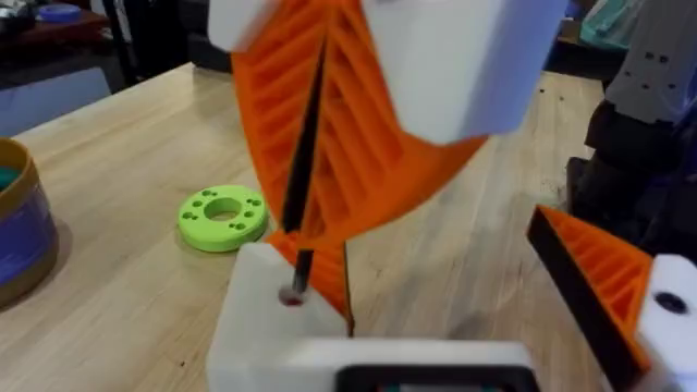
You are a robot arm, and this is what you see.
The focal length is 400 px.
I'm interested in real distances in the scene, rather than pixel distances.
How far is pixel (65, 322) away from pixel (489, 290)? 36.1 centimetres
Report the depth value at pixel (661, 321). 12.9 centimetres
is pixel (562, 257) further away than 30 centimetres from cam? no
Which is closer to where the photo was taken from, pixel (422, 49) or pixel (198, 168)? pixel (422, 49)
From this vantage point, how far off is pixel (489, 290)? 36.9 centimetres
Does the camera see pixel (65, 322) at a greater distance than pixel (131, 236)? no
